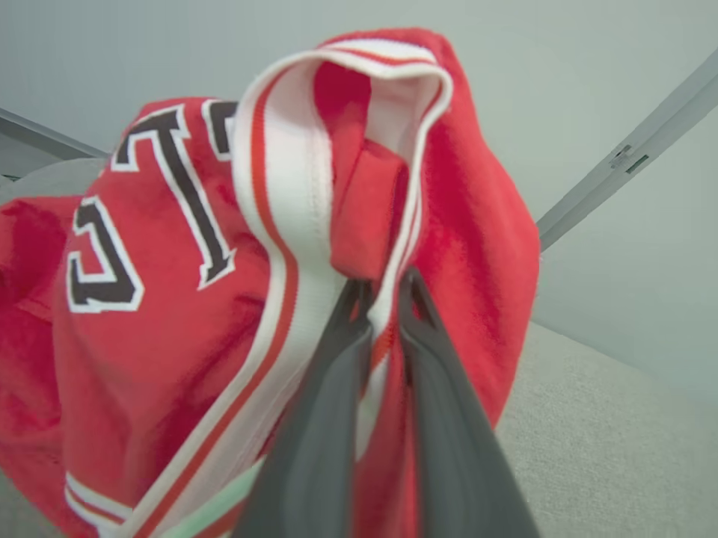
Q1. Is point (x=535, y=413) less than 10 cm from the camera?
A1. no

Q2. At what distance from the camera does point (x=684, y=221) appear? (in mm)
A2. 557 mm

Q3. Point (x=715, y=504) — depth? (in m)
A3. 0.332 m

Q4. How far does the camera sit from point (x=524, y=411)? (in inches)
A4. 12.1 in

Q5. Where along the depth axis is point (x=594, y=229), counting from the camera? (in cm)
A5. 60.2 cm

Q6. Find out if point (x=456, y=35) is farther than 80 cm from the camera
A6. no

